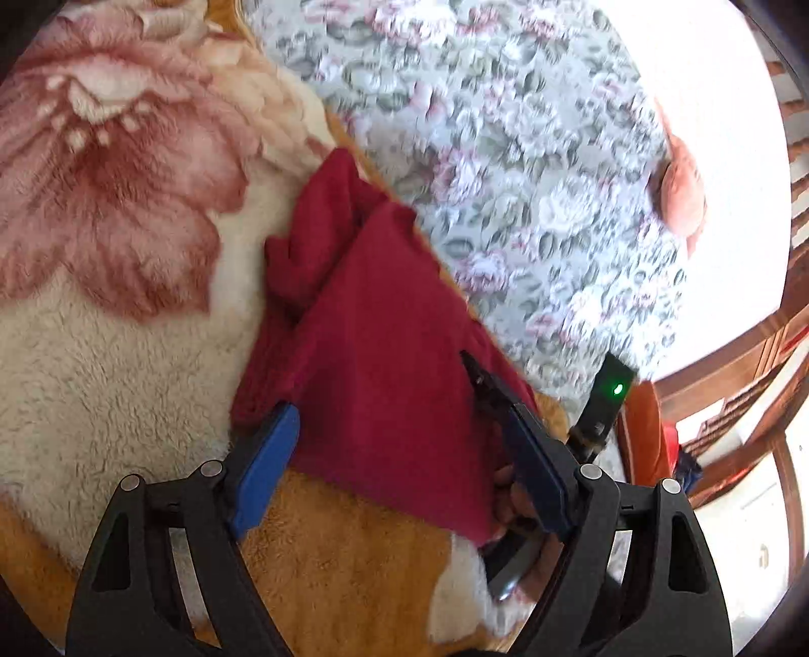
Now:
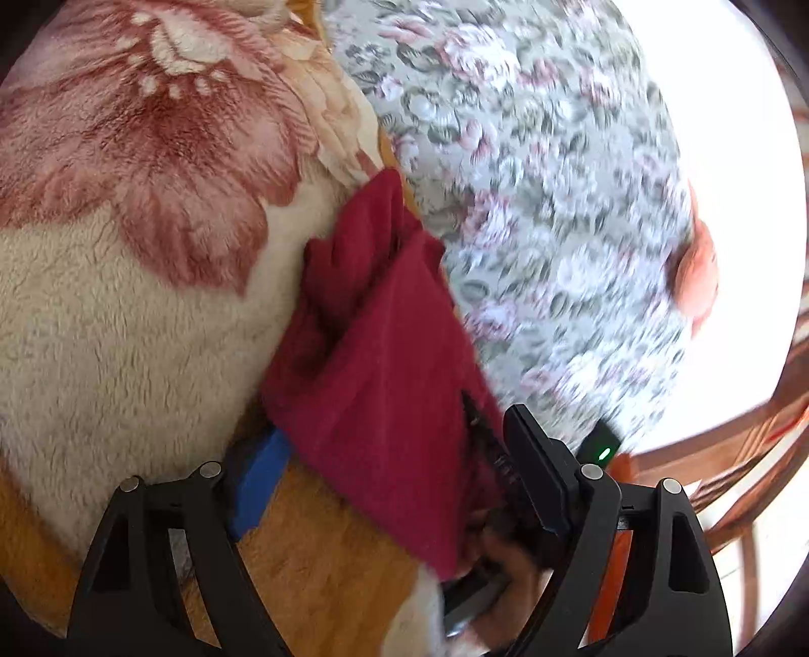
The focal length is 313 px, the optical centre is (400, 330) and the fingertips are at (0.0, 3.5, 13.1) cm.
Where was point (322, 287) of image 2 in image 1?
[284, 282]
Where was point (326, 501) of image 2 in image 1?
[336, 492]
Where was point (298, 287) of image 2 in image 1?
[263, 289]
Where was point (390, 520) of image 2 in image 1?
[405, 499]
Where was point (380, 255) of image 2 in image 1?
[343, 235]
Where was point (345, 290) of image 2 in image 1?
[309, 278]
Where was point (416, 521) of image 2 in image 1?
[433, 494]
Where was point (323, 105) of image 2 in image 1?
[261, 103]
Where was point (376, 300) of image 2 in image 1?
[341, 279]
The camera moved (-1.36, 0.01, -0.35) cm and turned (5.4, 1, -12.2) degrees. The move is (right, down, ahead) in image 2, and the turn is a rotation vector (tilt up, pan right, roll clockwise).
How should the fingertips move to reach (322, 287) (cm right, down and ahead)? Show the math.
Match in image 1: (284, 282)
Lens distortion: too large to triangulate
Estimated depth ≈ 13.7 cm
Right of the camera = (x - centre x) · depth / focal length = (322 - 400) · 13.7 / 313 = -3.4 cm
Down from the camera = (y - centre y) · depth / focal length = (287 - 330) · 13.7 / 313 = -1.9 cm
Offset = (right, down, depth) - fingertips = (-3.4, -1.9, 13.7) - (0.0, 3.5, 13.1) = (-3.4, -5.4, 0.6) cm
Between the fingers? no
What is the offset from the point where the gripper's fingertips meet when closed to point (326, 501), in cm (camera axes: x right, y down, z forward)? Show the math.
Match in image 1: (336, 492)
Lens distortion: too large to triangulate
Estimated depth ≈ 11.9 cm
Right of the camera ≈ -3.2 cm
Down from the camera ≈ 7.5 cm
Offset = (right, down, depth) - fingertips = (-3.2, 7.5, 11.9) - (0.0, 3.5, 13.1) = (-3.2, 4.0, -1.2) cm
Between the fingers? no
